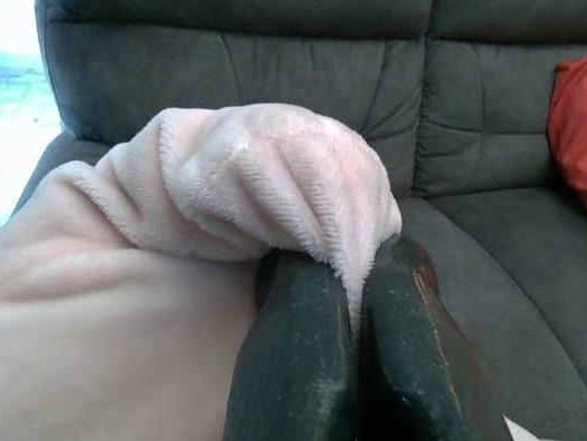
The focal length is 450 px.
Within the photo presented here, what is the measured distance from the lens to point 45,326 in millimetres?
103

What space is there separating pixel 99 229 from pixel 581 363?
2.412ft

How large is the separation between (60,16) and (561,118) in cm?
98.6

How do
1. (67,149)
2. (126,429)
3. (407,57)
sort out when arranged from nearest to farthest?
(126,429) → (67,149) → (407,57)

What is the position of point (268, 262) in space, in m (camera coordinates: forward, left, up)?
(0.085, 0.005, -0.008)

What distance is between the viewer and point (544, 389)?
23.29 inches

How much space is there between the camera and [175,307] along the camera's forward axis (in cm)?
10.4

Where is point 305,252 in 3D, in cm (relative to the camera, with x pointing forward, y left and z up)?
(7.5, -0.2, -0.5)

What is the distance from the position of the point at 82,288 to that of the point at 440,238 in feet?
2.513

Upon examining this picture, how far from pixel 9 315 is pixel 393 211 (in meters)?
0.090

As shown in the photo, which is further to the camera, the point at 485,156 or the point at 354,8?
the point at 485,156

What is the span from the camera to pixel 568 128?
3.098 feet

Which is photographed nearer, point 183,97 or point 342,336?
point 342,336

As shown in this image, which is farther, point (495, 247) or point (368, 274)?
point (495, 247)

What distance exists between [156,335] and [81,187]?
1.73 inches

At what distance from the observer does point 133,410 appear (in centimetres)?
9.7

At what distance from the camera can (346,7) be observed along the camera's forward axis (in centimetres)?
80.2

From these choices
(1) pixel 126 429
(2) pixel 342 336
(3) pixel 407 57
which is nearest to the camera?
(2) pixel 342 336

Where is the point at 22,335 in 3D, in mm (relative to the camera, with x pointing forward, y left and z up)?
(102, 60, -26)

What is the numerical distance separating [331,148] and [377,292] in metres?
0.027

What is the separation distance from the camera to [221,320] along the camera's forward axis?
0.335ft

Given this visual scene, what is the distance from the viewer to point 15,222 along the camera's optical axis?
0.123m

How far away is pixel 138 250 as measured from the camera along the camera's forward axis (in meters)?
0.109
